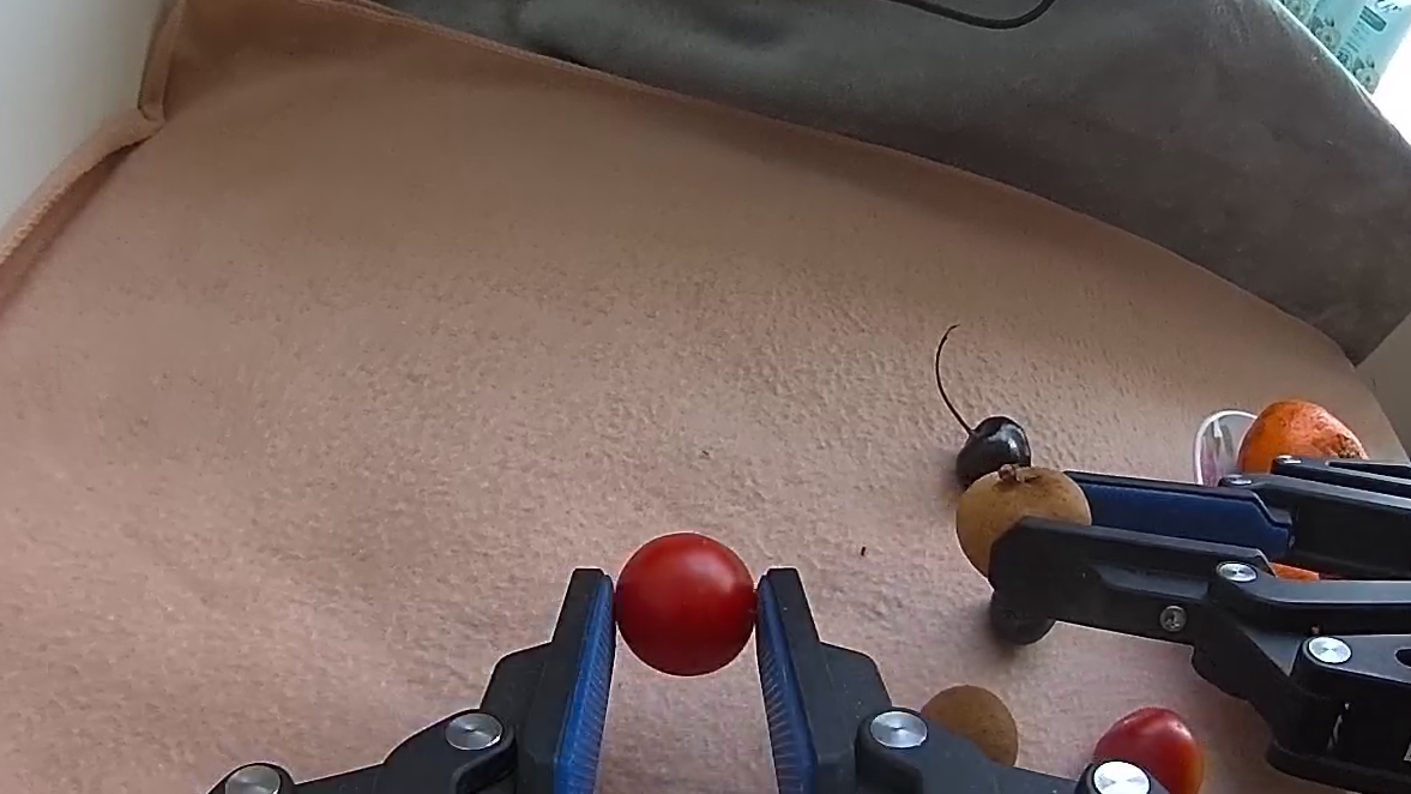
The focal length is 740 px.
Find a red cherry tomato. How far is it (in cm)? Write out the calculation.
Position in the image: (688, 602)
Edges: (685, 533), (685, 677)
Size in pixels = 677 - 533 = 144 px
Real size ≈ 2.4 cm
Distance = focal length · real size / size in pixels = 740 · 2.4 / 144 = 12.3 cm
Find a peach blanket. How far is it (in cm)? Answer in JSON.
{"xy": [341, 386], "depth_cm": 17.6}
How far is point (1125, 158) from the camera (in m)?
0.320
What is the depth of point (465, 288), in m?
0.212
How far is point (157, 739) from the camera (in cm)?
10.5
